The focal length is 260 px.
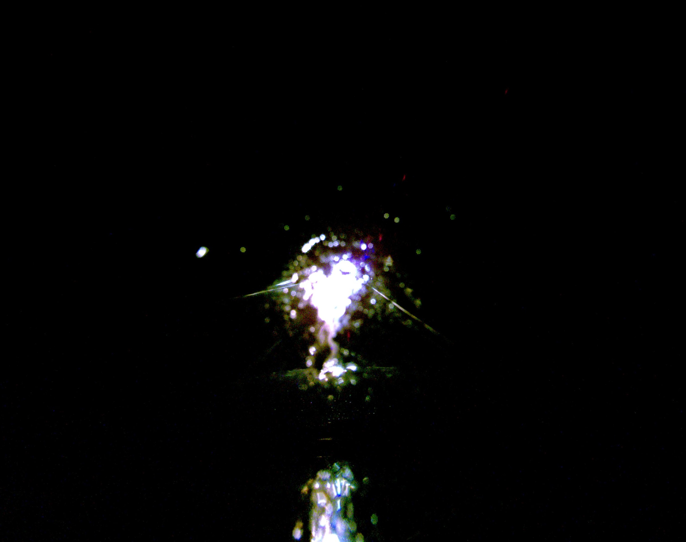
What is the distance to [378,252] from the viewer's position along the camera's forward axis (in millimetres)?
24568

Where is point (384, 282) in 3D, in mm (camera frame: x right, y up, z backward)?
(4168, -1487, -29118)

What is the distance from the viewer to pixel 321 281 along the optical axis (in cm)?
3427

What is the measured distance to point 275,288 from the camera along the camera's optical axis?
2547 centimetres

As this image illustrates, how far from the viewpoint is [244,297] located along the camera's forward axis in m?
17.7

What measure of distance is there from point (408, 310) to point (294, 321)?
4311mm

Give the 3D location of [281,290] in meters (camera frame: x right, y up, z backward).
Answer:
(-5.99, -1.90, -23.14)

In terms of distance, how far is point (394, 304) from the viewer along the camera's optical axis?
38.5 ft

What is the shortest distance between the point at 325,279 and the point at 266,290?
12.1 meters

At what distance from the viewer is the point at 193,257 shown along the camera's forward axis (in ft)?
254

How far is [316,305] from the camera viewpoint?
476 inches

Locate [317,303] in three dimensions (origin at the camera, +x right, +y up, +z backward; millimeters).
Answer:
(-1511, -1685, -13044)

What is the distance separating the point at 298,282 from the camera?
3743 centimetres

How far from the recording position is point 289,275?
1372 inches
